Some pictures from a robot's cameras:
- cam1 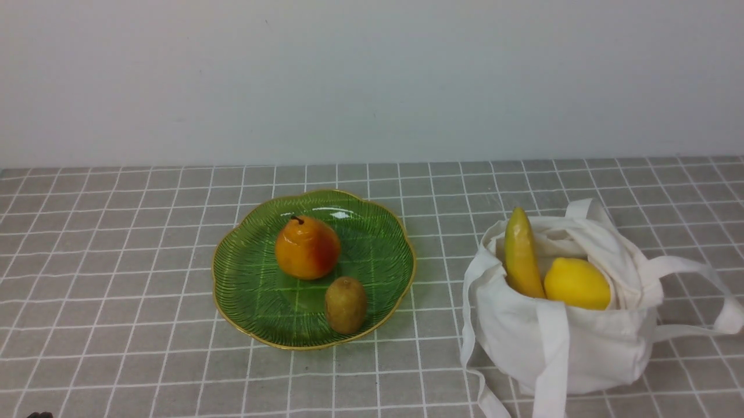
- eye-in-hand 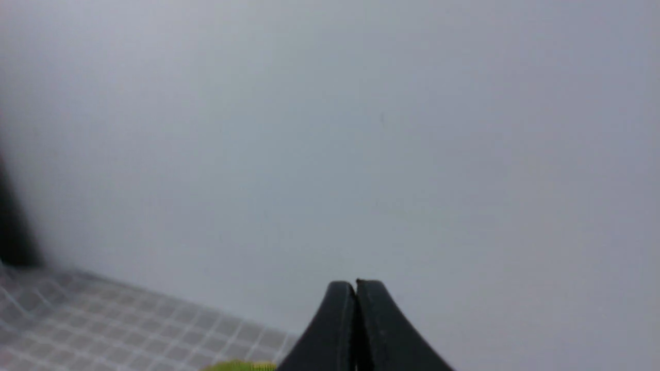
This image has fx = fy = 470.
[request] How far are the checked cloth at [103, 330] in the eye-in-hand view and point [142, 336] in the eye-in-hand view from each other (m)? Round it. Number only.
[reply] 0.06
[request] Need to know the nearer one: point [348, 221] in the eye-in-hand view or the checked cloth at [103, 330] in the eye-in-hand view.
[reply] point [348, 221] in the eye-in-hand view
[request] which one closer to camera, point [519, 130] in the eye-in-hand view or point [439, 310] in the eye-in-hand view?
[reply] point [519, 130] in the eye-in-hand view
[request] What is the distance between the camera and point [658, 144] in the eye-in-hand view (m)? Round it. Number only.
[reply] 0.41
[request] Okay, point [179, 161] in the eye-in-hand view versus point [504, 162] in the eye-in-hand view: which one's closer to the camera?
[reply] point [504, 162] in the eye-in-hand view
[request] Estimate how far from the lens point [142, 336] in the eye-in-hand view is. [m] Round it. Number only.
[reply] 0.70
